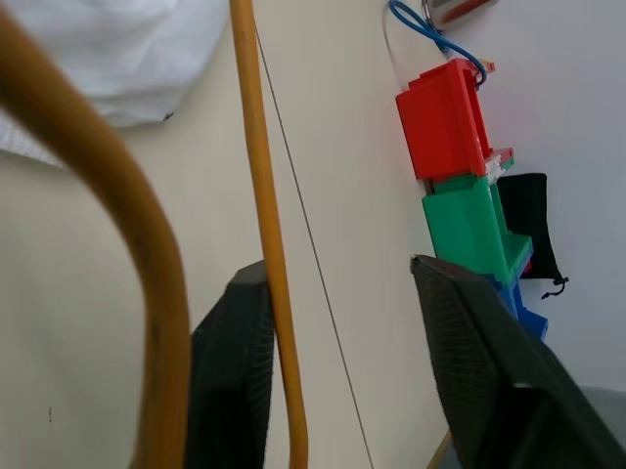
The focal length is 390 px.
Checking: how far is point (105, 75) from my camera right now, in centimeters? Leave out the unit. 17.7
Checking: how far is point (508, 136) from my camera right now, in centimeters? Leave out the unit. 58.1
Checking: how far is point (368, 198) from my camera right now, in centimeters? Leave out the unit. 38.1
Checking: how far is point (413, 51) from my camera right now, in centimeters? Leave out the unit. 51.1
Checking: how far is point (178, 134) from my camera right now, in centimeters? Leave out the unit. 21.3
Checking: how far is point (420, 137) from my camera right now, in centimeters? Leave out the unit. 45.3
